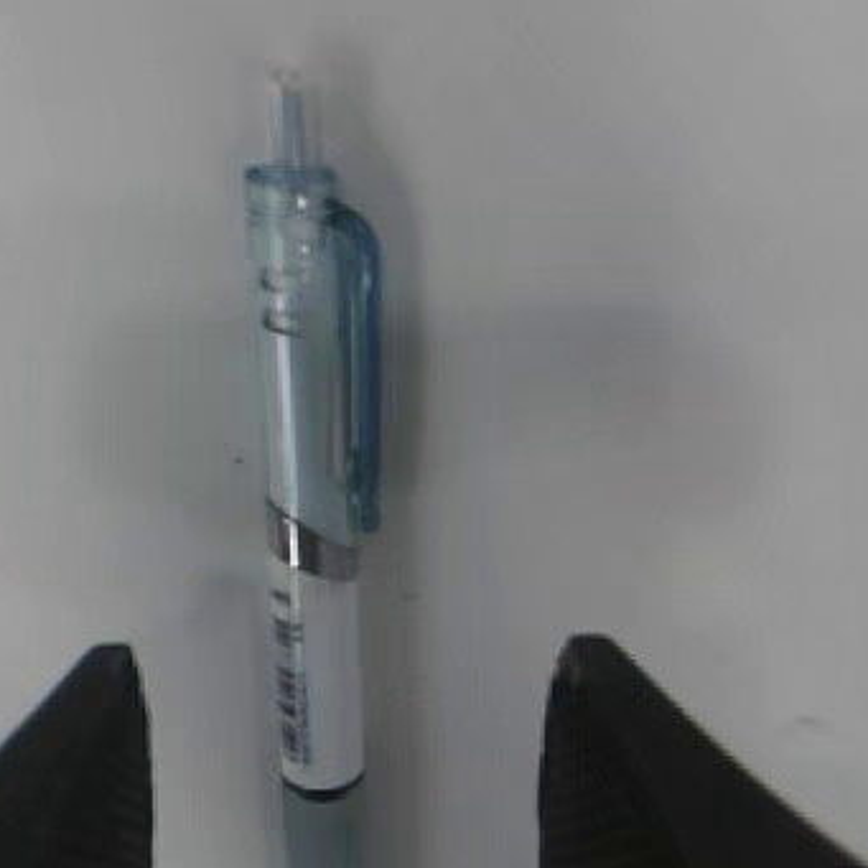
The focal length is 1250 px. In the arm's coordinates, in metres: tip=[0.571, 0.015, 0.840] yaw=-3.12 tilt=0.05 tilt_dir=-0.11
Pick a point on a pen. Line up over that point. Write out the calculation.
Pen: at (314, 253)
Where the gripper would land: (347, 489)
Gap right in the image ~ -0.004 m
Gap up in the image ~ 0.030 m
Image right, in the arm's axes = (cos(yaw), sin(yaw)) = (cos(-3.12), sin(-3.12)) = (-1.000, -0.022)
Image up, in the arm's axes = (-sin(yaw), cos(yaw)) = (0.022, -1.000)
Move = gap right * image right + gap up * image up = -0.004 * (-1.000, -0.022) + 0.030 * (0.022, -1.000) = (0.005, -0.030) m
Target = tip + move = (0.571, 0.015) + (0.005, -0.030) = (0.576, -0.015) m
Distance to move = sqrt(0.005**2 + (-0.030)**2) = 0.030 m
Lined up already (within 0.02 m)? 0.030 >= 0.02, so no
